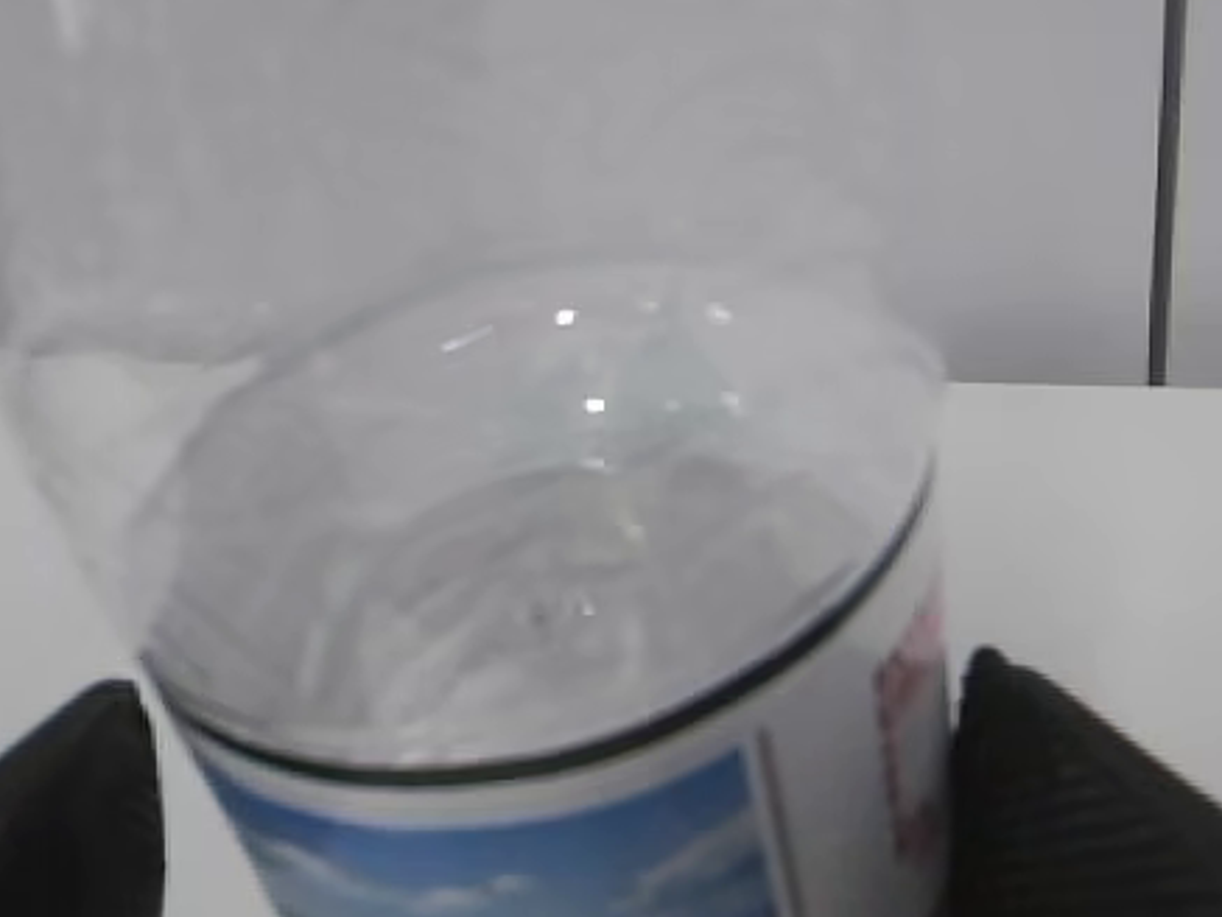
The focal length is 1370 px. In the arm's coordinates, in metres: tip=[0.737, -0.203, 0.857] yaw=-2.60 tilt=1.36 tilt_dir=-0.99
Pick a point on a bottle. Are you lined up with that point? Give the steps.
Bottle: pixel (560, 865)
Spot straight below the gripper: below the image
Gap right in the image ≈ 0.004 m
Gap up in the image ≈ -0.027 m (measured in the arm's xy plane; from this camera angle, the point appears above the landing spot)
Image right, in the arm's axes = (cos(yaw), sin(yaw)) = (cos(-2.60), sin(-2.60)) = (-0.857, -0.516)
Image up, in the arm's axes = (-sin(yaw), cos(yaw)) = (0.516, -0.857)
Move = gap right · image right + gap up · image up = 0.004 · (-0.857, -0.516) + (-0.027) · (0.516, -0.857) = (-0.017, 0.021) m
New position = tip + move = (0.737, -0.203) + (-0.017, 0.021) = (0.720, -0.182) m
Length of the move = √((-0.017)² + 0.021²) = 0.027 m
Lined up (within 0.02 m)? 0.027 ≥ 0.02, so no
